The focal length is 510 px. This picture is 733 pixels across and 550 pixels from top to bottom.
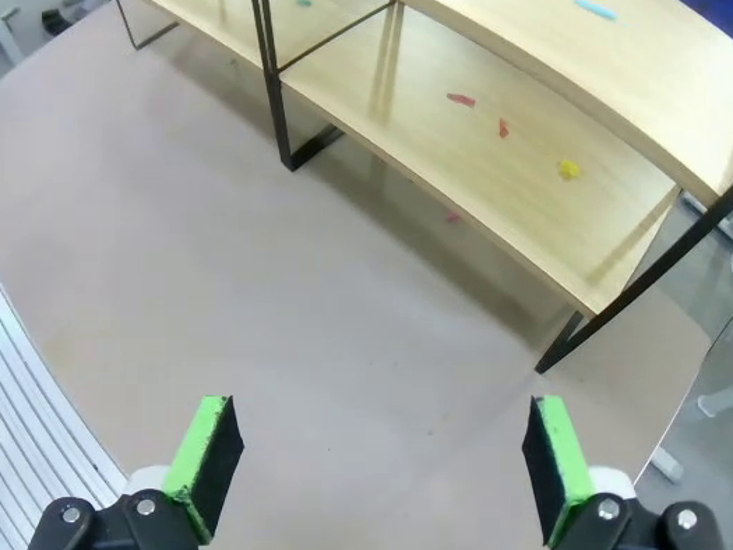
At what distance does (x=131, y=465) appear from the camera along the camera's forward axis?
1.577 feet

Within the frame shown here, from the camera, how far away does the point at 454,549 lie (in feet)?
1.485

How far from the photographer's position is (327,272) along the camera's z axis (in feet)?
1.905

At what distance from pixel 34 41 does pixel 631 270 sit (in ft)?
9.402

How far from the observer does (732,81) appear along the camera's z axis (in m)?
0.271

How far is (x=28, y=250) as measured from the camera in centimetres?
58.8

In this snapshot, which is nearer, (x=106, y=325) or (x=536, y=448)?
(x=536, y=448)

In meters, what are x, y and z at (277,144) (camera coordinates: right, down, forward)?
(-0.121, -0.177, 0.660)

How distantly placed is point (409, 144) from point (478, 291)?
20.1 cm

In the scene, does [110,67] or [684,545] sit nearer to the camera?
[684,545]

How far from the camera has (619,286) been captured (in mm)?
399

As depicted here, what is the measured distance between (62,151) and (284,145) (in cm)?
37.1

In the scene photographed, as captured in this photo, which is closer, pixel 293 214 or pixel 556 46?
pixel 556 46

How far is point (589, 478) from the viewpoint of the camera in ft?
0.318

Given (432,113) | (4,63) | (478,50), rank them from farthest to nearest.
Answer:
(4,63), (478,50), (432,113)

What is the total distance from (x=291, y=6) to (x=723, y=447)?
169.0 cm

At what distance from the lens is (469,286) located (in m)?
0.575

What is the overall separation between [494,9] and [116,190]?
54.7 cm

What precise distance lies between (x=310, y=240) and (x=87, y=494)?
474mm

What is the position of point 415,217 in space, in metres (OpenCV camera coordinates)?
(0.060, -0.071, 0.614)

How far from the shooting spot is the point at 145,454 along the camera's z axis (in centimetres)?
48.7

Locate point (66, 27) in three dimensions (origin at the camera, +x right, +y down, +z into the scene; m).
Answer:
(-1.557, -1.295, 2.075)

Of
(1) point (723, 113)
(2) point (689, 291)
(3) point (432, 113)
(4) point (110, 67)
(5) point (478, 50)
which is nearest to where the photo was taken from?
(1) point (723, 113)
